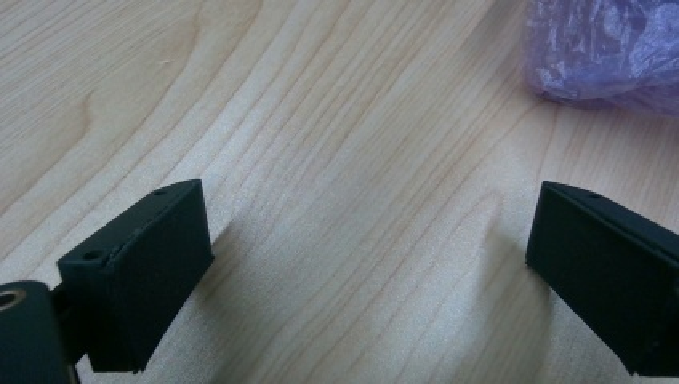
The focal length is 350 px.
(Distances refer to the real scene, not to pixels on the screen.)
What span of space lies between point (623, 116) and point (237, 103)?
0.134 m

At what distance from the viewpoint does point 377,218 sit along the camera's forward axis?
103 mm

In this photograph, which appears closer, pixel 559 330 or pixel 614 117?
pixel 559 330

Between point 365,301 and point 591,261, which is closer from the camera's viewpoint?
point 591,261

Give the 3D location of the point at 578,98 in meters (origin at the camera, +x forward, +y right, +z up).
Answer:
(0.116, 0.081, 0.032)

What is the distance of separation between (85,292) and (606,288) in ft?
0.312

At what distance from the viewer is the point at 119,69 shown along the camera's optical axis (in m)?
0.126

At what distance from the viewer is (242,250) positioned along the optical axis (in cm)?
9.8

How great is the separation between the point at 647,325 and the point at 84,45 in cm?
18.6

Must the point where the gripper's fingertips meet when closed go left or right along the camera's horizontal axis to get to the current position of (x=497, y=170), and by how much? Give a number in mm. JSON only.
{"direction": "right", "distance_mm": 40}

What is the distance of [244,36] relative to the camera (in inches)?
5.26

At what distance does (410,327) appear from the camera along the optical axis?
0.090 metres

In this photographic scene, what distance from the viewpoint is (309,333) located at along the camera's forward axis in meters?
0.089

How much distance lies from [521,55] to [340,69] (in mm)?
69

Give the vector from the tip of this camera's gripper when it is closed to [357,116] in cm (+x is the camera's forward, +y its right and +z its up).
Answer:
(0.5, -0.3, 3.3)

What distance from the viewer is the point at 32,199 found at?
0.105 metres

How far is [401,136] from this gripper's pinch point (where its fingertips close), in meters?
0.028

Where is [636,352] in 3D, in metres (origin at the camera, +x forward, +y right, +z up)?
(0.065, 0.056, -0.030)

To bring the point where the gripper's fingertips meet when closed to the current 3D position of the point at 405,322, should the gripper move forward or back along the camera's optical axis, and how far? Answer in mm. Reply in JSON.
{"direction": "back", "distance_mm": 23}

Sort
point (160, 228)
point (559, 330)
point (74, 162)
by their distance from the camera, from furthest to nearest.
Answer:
point (74, 162), point (559, 330), point (160, 228)

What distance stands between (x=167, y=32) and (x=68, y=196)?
7.2cm

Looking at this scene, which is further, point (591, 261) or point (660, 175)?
point (660, 175)

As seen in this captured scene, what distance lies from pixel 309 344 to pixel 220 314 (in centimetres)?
2.5

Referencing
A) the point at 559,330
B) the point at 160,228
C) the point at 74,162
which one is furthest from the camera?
the point at 74,162

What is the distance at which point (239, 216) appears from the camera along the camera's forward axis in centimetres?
10.3

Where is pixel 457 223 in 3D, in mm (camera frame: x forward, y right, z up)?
(102, 35, -9)

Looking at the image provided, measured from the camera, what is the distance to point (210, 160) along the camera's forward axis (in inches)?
4.35
